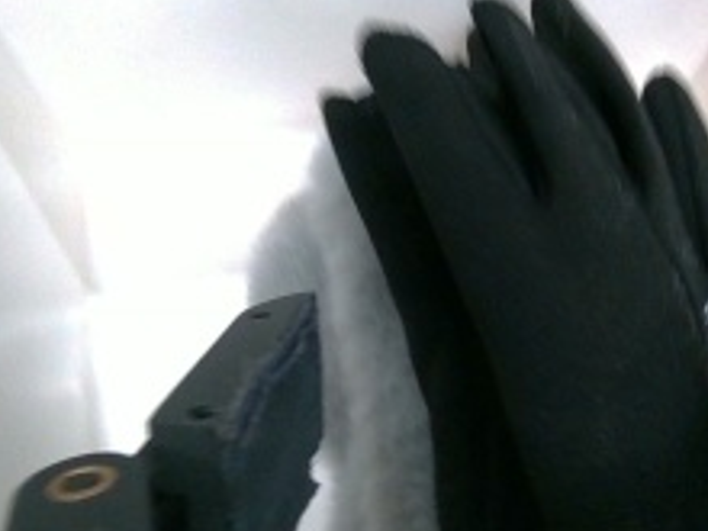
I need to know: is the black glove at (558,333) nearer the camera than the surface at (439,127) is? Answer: Yes.
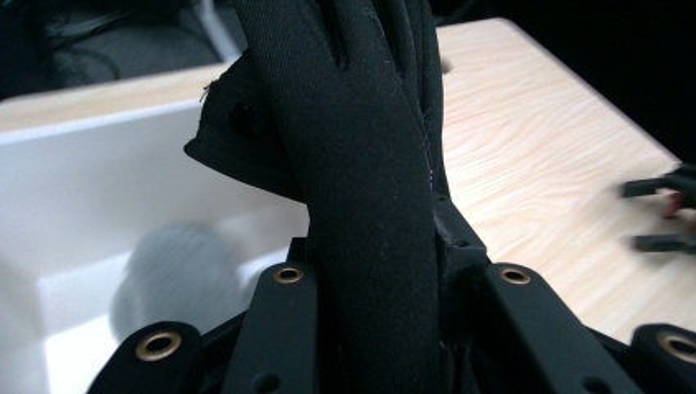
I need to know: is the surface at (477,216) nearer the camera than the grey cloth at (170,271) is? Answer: No.
